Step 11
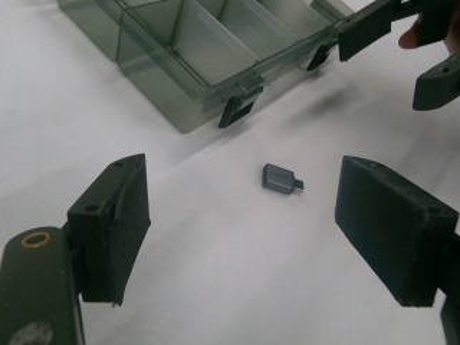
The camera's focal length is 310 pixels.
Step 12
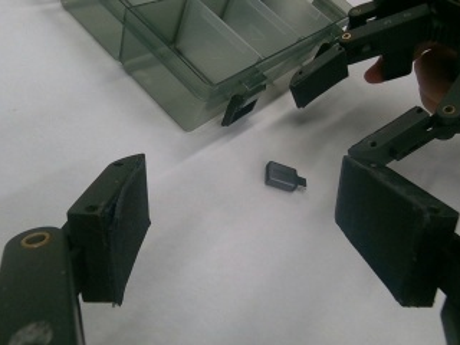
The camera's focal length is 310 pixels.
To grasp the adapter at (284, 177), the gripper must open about 1.5 centimeters.
